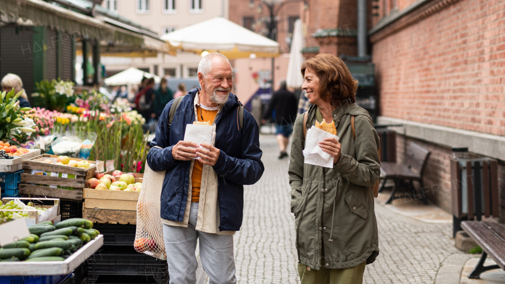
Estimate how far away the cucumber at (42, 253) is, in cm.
316.4
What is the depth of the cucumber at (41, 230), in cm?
361.3
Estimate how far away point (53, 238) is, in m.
3.408
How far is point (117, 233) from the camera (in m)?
4.875
